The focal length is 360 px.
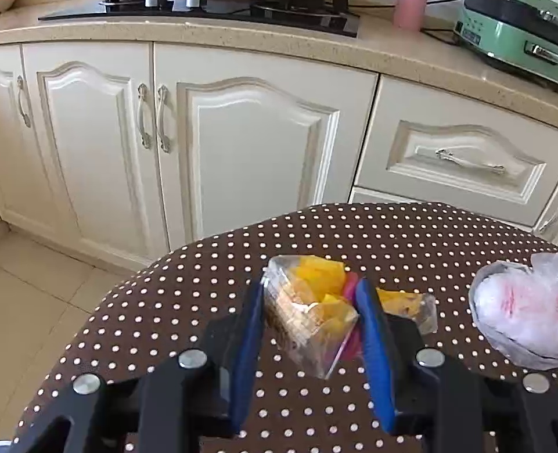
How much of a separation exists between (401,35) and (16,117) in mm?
1004

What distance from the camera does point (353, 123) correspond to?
57.7cm

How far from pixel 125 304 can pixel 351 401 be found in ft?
0.502

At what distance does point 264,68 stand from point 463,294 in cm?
46.8

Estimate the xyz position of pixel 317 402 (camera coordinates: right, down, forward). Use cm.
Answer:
(1.9, 9.8, 18.1)

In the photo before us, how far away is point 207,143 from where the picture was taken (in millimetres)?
672

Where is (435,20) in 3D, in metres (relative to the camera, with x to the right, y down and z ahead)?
(0.436, -0.582, 0.819)

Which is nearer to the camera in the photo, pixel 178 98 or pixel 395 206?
pixel 395 206

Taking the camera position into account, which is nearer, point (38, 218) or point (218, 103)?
point (218, 103)

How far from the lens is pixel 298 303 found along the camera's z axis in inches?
4.38

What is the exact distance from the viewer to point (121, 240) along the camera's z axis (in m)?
0.946

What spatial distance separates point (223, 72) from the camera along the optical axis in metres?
0.570

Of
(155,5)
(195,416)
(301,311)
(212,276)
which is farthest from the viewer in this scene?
(155,5)

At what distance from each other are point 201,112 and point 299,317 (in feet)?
1.947

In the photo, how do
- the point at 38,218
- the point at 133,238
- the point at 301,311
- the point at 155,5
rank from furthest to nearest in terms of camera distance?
the point at 38,218 > the point at 133,238 > the point at 155,5 > the point at 301,311

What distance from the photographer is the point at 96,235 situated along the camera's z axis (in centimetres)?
96.5

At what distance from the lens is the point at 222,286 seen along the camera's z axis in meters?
0.238

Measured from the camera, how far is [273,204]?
73.0 centimetres

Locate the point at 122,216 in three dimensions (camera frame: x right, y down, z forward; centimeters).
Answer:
(-41.0, -2.1, 87.5)

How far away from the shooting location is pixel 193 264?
25.0cm

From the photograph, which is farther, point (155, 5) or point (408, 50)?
point (155, 5)

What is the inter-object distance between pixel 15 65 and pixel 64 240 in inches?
23.20
